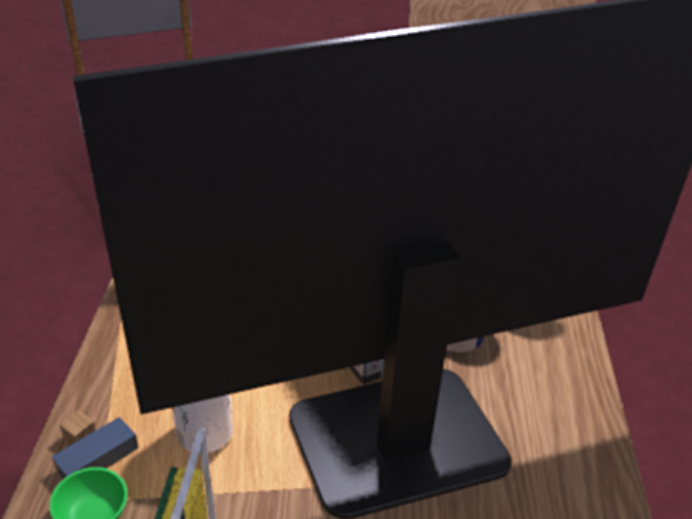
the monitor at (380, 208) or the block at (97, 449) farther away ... the block
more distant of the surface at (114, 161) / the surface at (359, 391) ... the surface at (359, 391)
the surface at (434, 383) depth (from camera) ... 826 mm
